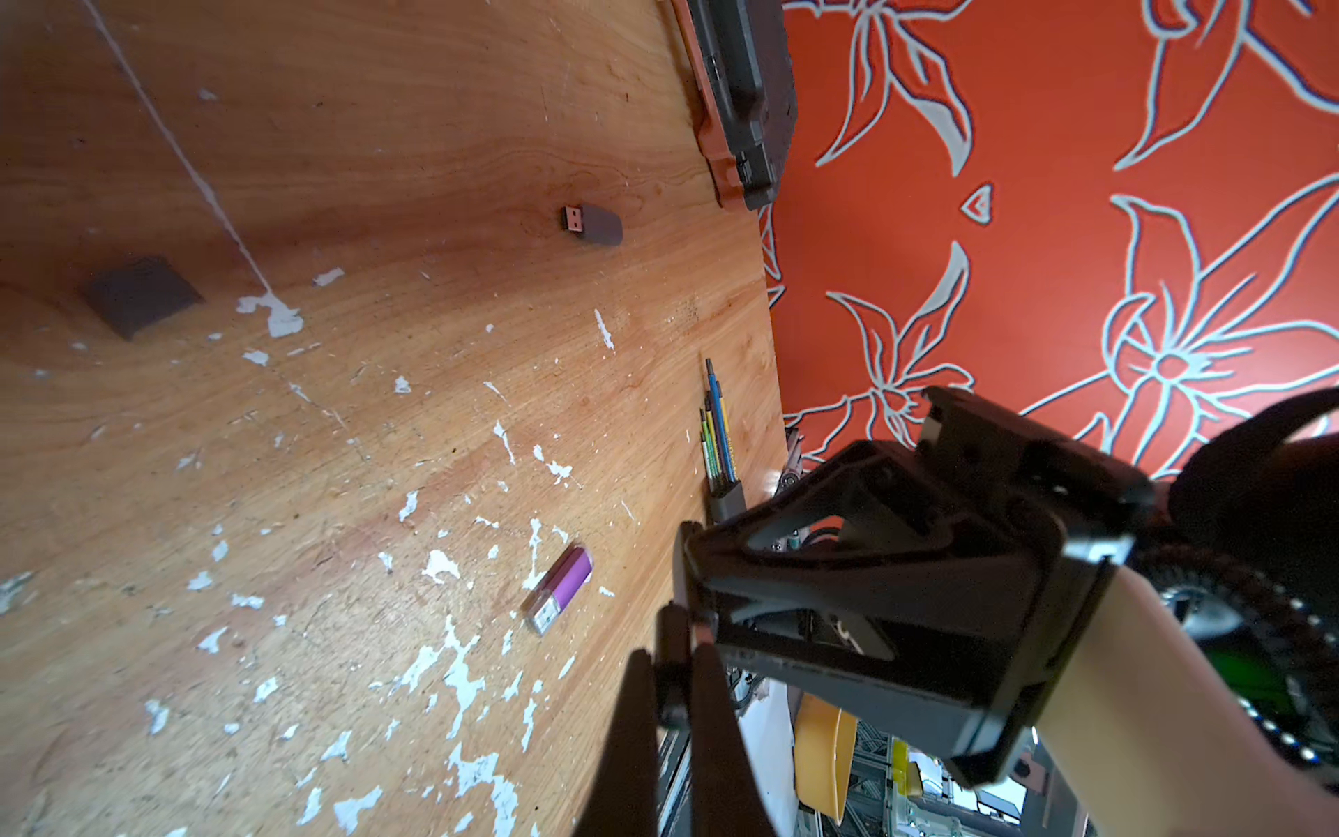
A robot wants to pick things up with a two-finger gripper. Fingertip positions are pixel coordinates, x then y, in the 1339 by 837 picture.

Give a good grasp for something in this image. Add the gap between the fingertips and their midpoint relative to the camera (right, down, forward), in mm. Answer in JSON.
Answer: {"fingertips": [[545, 561], [572, 610]], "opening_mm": 38, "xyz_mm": [-66, 95, 261]}

